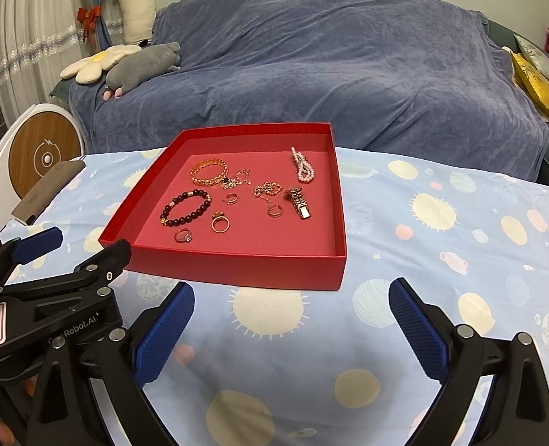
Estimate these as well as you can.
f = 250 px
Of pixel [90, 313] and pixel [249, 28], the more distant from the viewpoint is pixel [249, 28].
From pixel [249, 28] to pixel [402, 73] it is 744 millimeters.
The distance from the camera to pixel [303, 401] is 144 millimeters.
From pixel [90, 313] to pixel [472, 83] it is 1238 millimeters.
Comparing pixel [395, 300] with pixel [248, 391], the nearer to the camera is pixel [395, 300].
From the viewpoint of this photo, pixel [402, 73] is 730 millimeters away.
